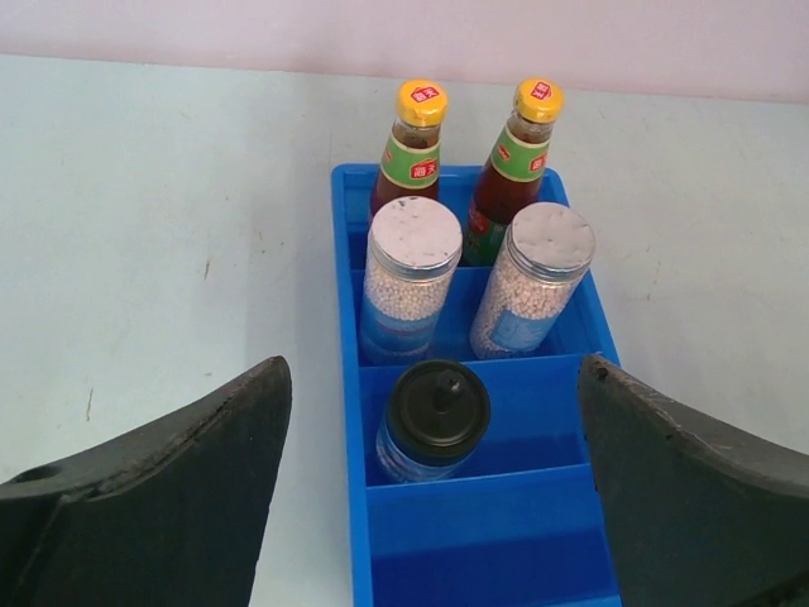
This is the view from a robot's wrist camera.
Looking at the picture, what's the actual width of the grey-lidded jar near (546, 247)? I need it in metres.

Approx. 0.055 metres.

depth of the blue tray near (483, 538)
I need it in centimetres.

Approx. 39.5 centimetres.

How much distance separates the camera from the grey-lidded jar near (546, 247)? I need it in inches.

Approx. 13.7 inches.

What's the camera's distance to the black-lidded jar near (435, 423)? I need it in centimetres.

Approx. 31.8 centimetres.

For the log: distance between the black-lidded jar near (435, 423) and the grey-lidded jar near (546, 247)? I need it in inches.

Approx. 5.2 inches.

